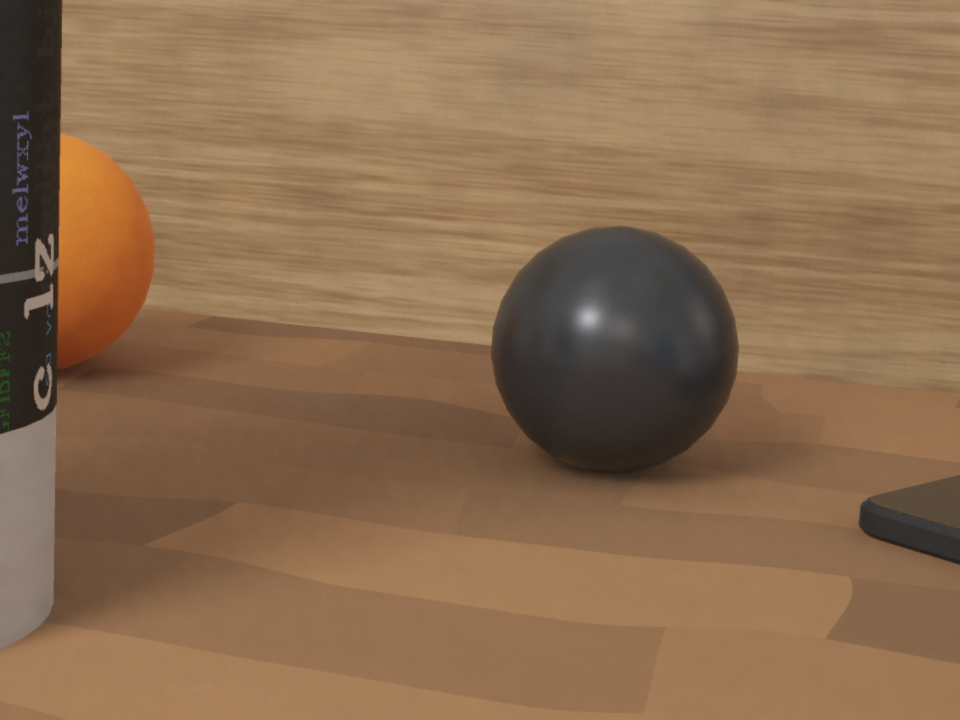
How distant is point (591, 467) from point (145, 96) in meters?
0.427

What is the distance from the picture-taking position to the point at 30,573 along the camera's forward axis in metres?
0.303

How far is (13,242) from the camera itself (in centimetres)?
28.5

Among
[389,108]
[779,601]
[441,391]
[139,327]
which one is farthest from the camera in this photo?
[389,108]

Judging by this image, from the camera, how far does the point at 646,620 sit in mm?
334

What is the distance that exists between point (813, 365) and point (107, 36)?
1.201 feet

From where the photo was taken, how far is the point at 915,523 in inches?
15.41

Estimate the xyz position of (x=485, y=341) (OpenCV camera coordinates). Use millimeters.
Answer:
(3, -9, 766)

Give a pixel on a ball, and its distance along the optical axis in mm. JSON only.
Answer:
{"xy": [615, 349], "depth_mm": 413}

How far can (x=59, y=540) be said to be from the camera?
1.183 ft

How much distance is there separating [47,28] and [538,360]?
6.72 inches

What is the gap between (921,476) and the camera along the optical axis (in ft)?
1.530

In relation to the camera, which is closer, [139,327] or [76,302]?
[76,302]

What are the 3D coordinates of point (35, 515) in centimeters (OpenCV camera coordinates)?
(-8.2, 2.9, 30.3)

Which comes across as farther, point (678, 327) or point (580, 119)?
point (580, 119)

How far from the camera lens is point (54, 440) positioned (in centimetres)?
31.4

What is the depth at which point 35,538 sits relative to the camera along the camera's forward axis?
304 millimetres

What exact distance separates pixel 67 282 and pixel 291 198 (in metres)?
0.292
